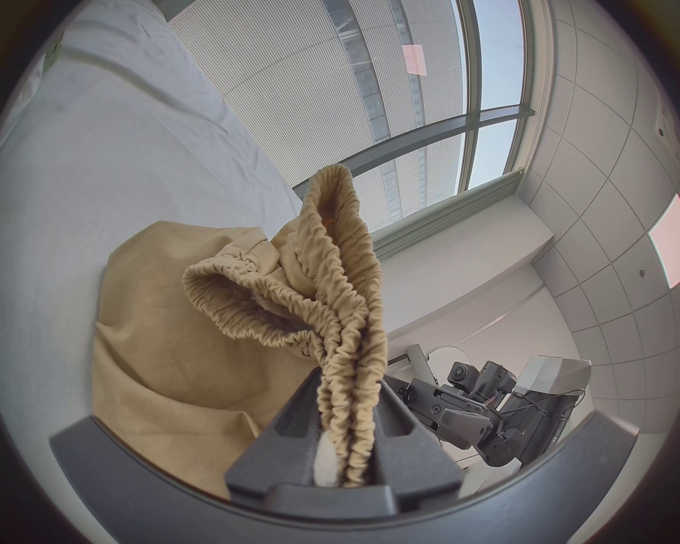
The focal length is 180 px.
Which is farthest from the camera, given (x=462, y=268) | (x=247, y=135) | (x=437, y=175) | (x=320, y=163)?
(x=462, y=268)

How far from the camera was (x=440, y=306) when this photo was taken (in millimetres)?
1736

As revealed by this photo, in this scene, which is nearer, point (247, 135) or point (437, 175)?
point (247, 135)

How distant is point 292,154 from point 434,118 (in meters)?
1.144

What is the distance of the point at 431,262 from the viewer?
1882 mm

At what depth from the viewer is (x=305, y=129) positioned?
934 mm

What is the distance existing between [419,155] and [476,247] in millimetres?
1245

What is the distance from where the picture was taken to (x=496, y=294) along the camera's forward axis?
6.813 feet

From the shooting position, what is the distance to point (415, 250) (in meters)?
1.976

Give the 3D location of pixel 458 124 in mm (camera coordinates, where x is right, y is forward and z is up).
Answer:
(946, 1050, 1179)

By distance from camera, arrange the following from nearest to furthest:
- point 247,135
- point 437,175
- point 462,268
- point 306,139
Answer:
point 247,135 < point 306,139 < point 437,175 < point 462,268

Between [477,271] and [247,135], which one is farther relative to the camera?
[477,271]

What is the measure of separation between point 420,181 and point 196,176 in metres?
1.701

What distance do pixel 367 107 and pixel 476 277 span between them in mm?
1887

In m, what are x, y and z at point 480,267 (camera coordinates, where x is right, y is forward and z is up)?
(1.552, 1.717, 0.056)

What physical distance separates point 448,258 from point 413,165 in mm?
1079

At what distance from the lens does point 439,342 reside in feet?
6.973

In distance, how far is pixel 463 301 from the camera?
1.955 meters

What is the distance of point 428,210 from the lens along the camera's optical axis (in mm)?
1705

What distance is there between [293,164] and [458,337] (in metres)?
2.645

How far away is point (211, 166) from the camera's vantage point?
32.3 cm

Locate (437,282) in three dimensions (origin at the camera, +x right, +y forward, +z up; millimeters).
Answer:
(1041, 1807, -108)

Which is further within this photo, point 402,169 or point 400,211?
point 400,211
